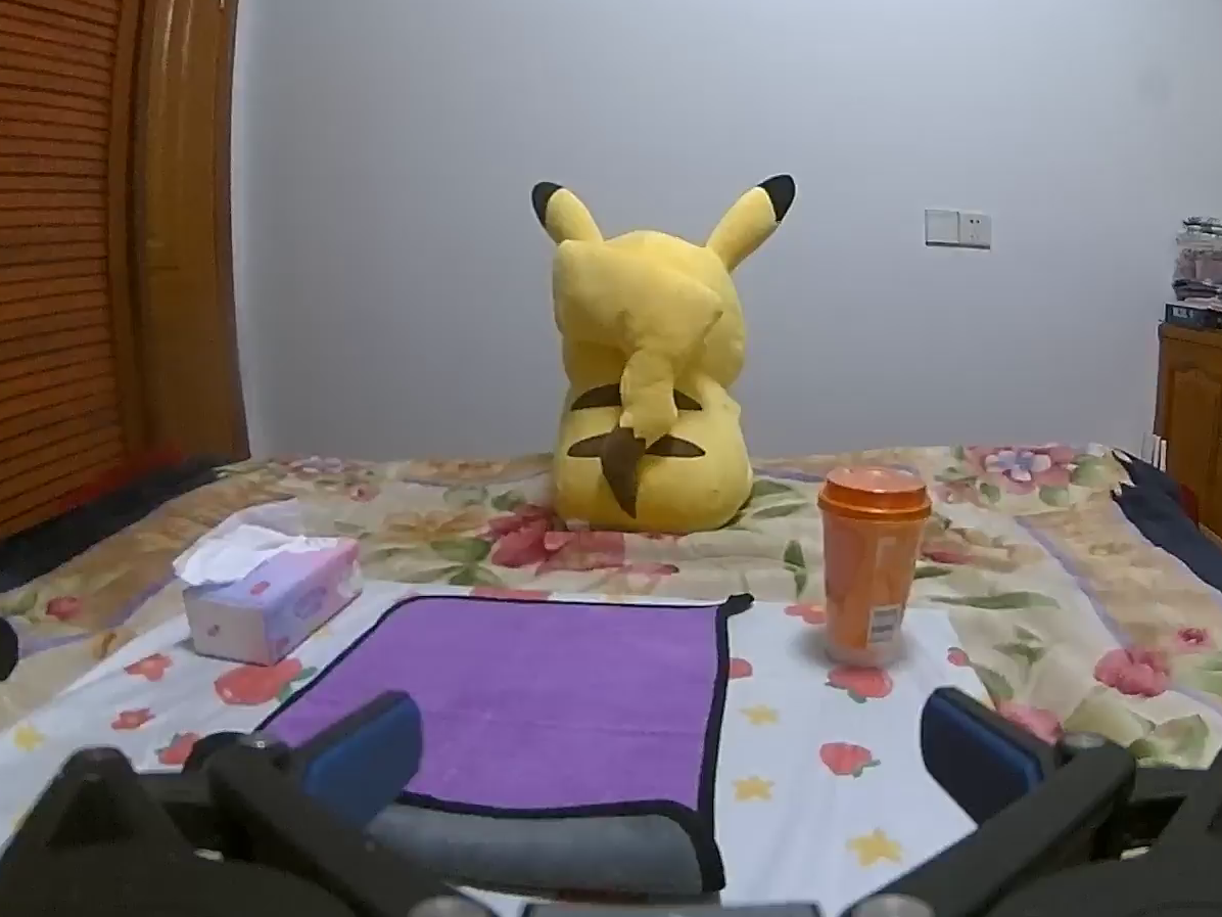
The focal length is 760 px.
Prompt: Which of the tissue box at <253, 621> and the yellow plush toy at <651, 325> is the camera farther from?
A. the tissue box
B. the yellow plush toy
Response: B

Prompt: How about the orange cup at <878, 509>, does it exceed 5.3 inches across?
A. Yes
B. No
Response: B

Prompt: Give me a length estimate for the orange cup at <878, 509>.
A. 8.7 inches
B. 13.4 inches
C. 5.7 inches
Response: C

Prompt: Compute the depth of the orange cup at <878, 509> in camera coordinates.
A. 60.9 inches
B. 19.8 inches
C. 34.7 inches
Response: B

